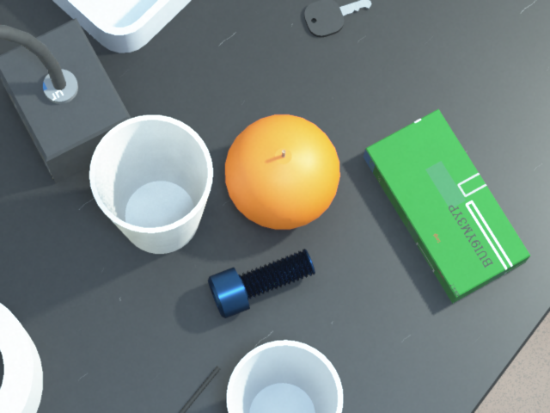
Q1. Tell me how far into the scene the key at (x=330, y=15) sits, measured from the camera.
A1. 1099 mm

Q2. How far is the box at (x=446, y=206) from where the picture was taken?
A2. 1042 mm

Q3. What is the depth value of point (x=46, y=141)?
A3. 1015 mm

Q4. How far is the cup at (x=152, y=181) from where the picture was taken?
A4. 1060 mm

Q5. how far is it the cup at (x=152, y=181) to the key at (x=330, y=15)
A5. 180 mm

